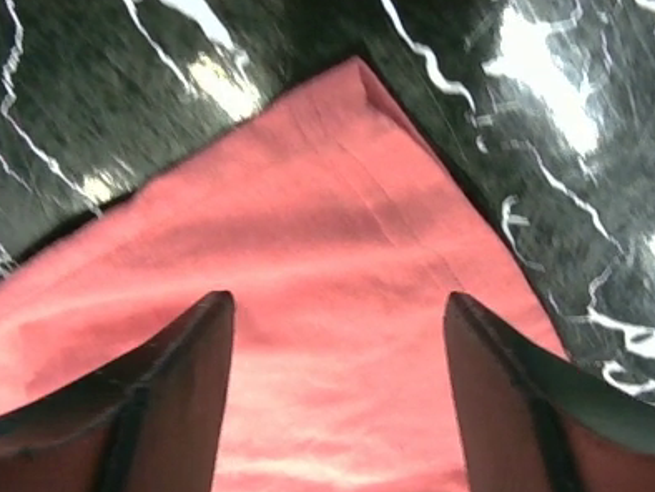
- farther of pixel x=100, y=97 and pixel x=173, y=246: pixel x=173, y=246
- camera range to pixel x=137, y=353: 4.2 inches
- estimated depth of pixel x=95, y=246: 7.6 inches
